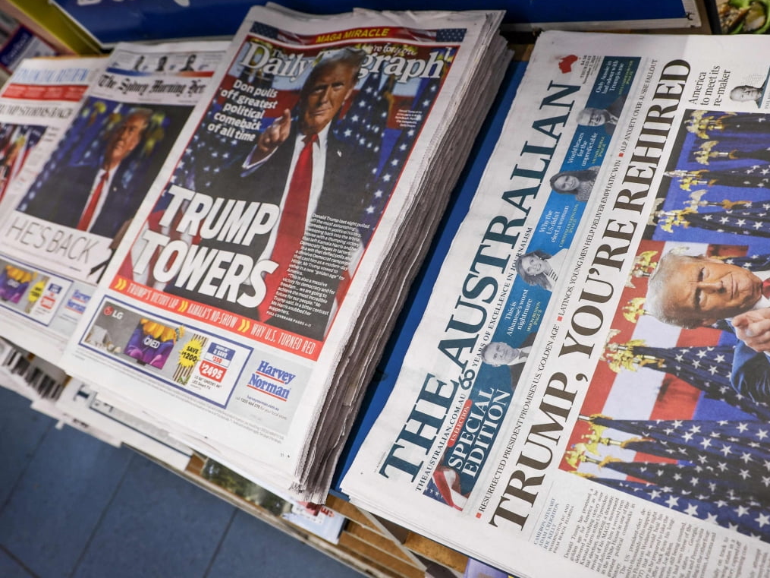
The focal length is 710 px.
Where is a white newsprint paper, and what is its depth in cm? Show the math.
Pixel: (287, 233)
Opposite edges: (177, 437), (414, 14)
Size in the image = sqrt((414 - 177)^2 + (437 - 14)^2) = 485 px
Actual size ≈ 36.0 cm
Depth = focal length * actual size / size in the image = 710 * 36.0 / 485 = 52.7 cm
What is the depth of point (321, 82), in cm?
57.0
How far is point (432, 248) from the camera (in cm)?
53.1
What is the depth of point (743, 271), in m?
0.44
